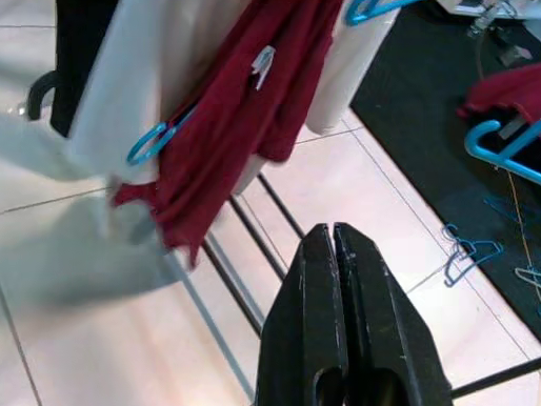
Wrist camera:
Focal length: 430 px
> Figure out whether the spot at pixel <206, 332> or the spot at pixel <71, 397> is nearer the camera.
The spot at pixel <71, 397>, it seems.
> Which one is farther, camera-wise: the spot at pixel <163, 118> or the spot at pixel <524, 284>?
The spot at pixel <524, 284>.
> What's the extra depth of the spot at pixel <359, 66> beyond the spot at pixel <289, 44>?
19.0 centimeters.
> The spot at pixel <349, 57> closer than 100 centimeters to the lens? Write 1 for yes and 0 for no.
1
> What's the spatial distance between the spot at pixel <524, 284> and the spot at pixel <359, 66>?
Close to 109.4 centimeters.
